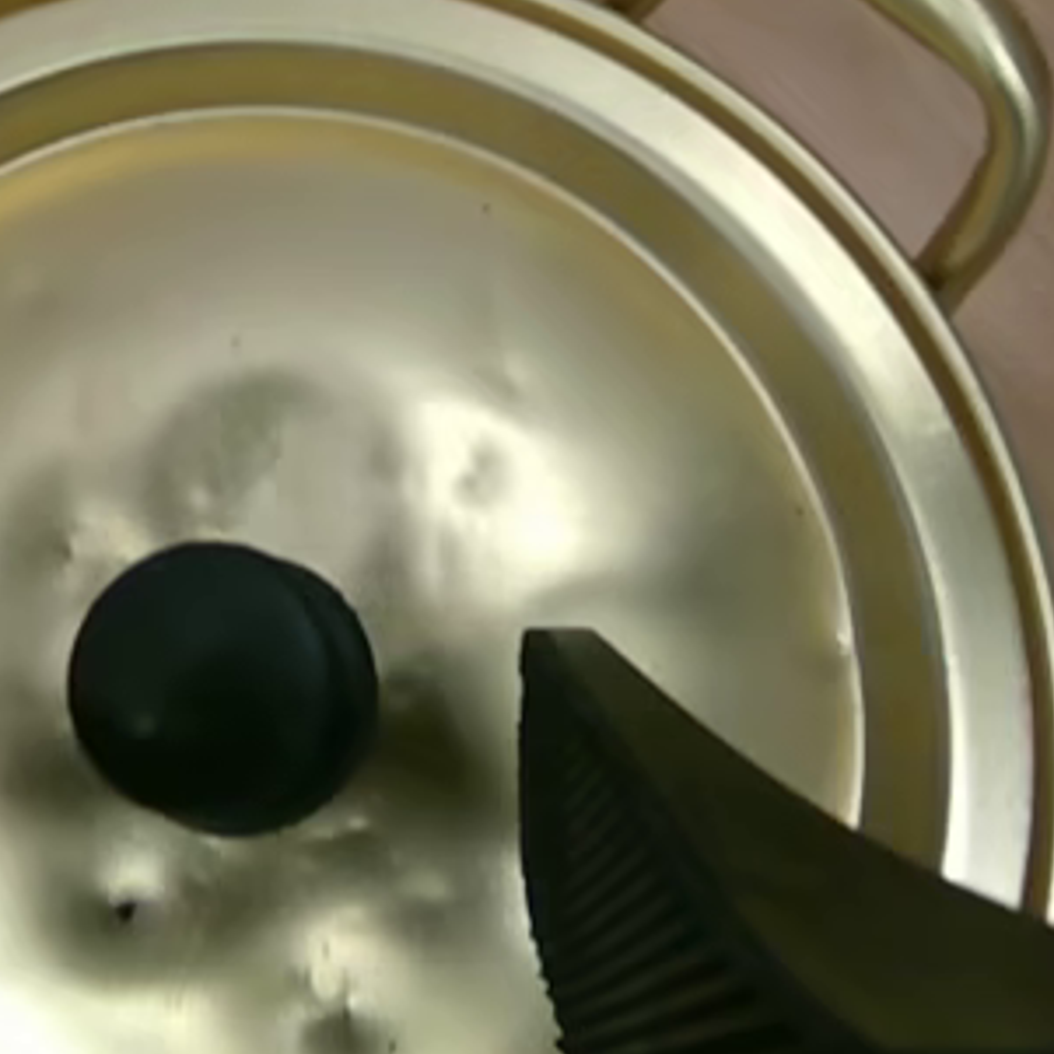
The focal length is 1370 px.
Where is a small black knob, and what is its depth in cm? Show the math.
Location: (218, 670)
Opposite edges: (172, 818), (275, 561)
Apparent size = √((275 − 172)² + (818 − 561)²) = 277 px
Physical size ≈ 2.5 cm
Distance from the camera = focal length × physical size / apparent size = 1370 × 2.5 / 277 = 12.4 cm
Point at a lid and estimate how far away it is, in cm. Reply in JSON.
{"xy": [369, 267], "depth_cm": 15.7}
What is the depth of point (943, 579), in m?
0.147
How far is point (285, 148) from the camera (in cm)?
16.3
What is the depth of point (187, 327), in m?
0.155
